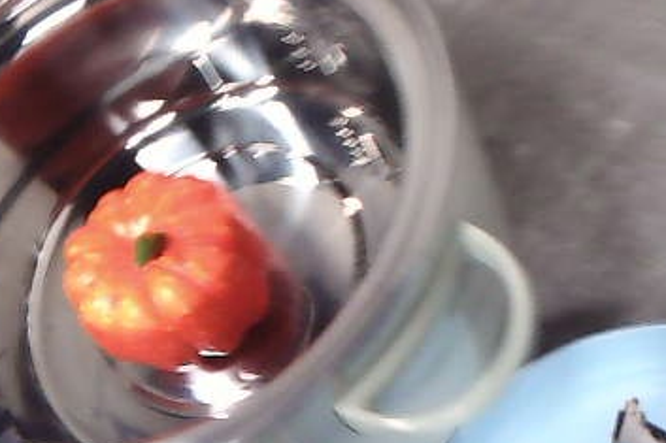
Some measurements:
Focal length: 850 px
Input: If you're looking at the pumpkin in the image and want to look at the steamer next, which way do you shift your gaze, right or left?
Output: Right.
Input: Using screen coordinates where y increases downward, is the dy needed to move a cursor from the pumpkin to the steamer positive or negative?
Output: Positive.
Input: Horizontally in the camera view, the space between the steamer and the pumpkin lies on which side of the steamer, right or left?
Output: Left.
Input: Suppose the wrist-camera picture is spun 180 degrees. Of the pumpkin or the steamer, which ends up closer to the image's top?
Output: The steamer.
